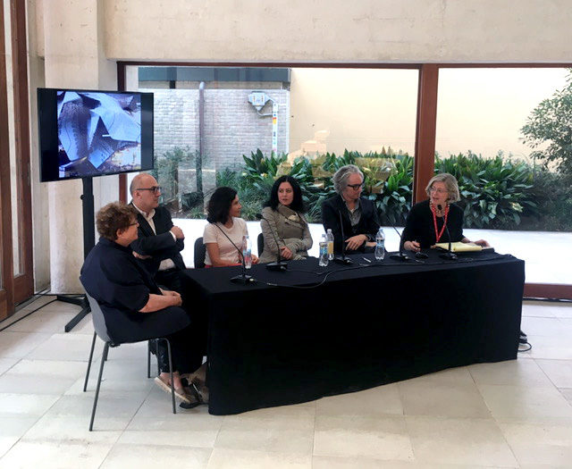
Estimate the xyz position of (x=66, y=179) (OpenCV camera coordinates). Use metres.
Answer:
(-1.77, -0.45, 5.45)

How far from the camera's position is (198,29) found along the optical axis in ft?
21.2

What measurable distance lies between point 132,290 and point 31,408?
1.09 metres

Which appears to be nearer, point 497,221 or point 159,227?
point 159,227

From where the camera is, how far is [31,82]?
21.9 ft

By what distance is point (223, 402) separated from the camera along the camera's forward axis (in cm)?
409

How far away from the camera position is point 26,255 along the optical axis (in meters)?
6.59

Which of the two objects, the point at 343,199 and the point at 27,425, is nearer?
the point at 27,425

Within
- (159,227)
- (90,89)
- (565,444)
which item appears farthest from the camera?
(90,89)

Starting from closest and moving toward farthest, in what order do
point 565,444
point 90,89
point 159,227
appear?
point 565,444 < point 159,227 < point 90,89

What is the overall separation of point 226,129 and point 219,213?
202 centimetres

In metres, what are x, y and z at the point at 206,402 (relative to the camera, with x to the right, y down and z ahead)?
(-0.50, 1.06, 4.26)

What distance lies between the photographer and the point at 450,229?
18.5ft

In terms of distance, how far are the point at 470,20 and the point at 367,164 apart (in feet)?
5.53

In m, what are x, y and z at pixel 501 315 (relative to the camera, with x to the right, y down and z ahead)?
(1.63, 0.61, 5.11)

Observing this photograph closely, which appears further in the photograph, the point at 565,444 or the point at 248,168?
the point at 248,168

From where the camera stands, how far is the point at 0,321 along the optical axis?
5934mm

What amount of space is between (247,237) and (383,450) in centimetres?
203

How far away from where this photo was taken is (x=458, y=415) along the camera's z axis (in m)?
4.21

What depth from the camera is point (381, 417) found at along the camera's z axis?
13.7 feet

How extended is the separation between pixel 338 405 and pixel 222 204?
178 centimetres

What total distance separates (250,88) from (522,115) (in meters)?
2.73

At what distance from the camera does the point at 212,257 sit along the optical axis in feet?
17.0
